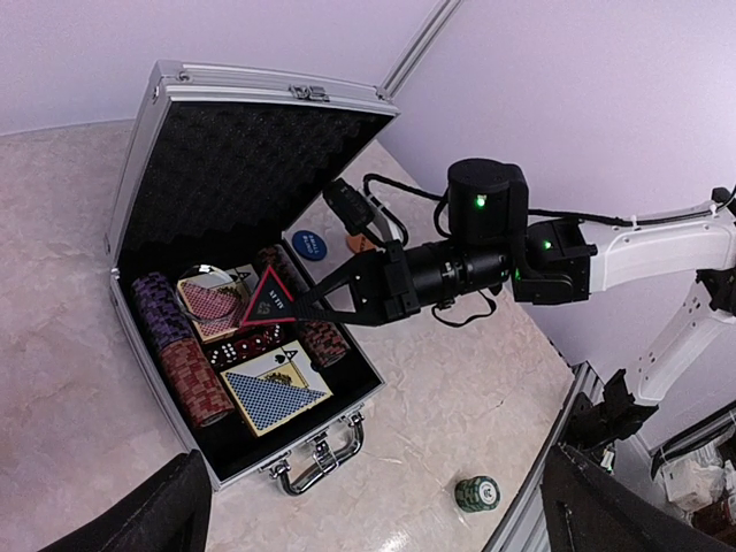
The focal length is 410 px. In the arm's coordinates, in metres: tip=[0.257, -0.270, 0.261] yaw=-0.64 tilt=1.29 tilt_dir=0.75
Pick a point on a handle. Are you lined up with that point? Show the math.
Handle: at (328, 460)
Going straight down, the gripper lands at: (203, 545)
Gap right in the picture ≈ 0.098 m
Gap up in the picture ≈ 0.093 m
Picture right, in the arm's axes = (cos(yaw), sin(yaw)) = (cos(-0.64), sin(-0.64)) = (0.802, -0.597)
Picture up, in the arm's axes = (-sin(yaw), cos(yaw)) = (0.597, 0.802)
Move = gap right × picture right + gap up × picture up = 0.098 × (0.802, -0.597) + 0.093 × (0.597, 0.802) = (0.134, 0.016) m
Goal = tip + move = (0.257, -0.270) + (0.134, 0.016) = (0.391, -0.254) m
Length of the move = √(0.134² + 0.016²) = 0.135 m
Lined up (within 0.02 m)? 0.135 ≥ 0.02, so no
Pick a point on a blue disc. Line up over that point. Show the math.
Blue disc: at (311, 246)
Going straight down, the gripper lands at: (203, 545)
Gap right in the picture ≈ 0.061 m
Gap up in the picture ≈ 0.368 m
Picture right, in the arm's axes = (cos(yaw), sin(yaw)) = (cos(-0.64), sin(-0.64)) = (0.802, -0.597)
Picture up, in the arm's axes = (-sin(yaw), cos(yaw)) = (0.597, 0.802)
Move = gap right × picture right + gap up × picture up = 0.061 × (0.802, -0.597) + 0.368 × (0.597, 0.802) = (0.269, 0.259) m
Goal = tip + move = (0.257, -0.270) + (0.269, 0.259) = (0.526, -0.011) m
Length of the move = √(0.269² + 0.259²) = 0.373 m
Lined up already (within 0.02 m)? 0.373 ≥ 0.02, so no
